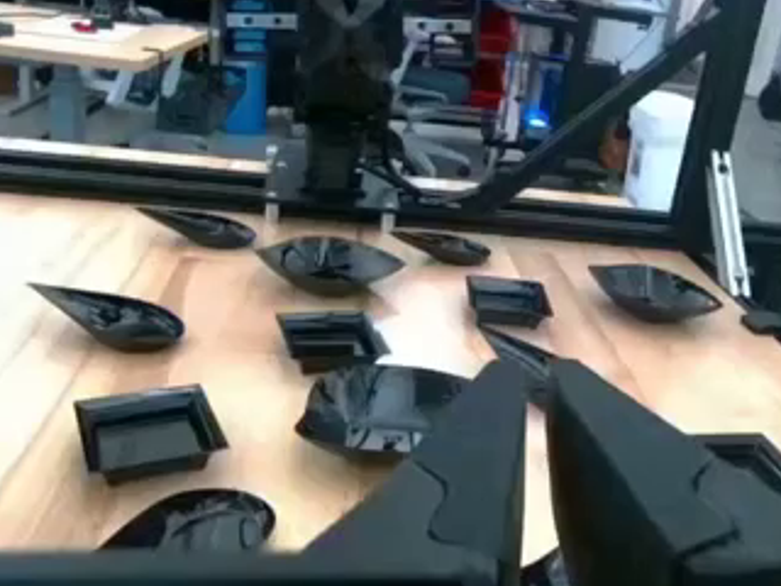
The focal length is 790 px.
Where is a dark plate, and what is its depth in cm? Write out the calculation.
Location: (328, 267)
Edge pixels: (269, 267), (401, 267)
Span in the image = 401 - 269 = 132 px
Physical span ≈ 9.8 cm
Depth = focal length · physical span / span in the image = 790 · 9.8 / 132 = 58.7 cm
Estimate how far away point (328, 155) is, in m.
0.73
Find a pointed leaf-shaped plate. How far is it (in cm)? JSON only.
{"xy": [220, 233], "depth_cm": 64.7}
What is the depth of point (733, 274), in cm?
73.0
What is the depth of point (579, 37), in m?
3.55
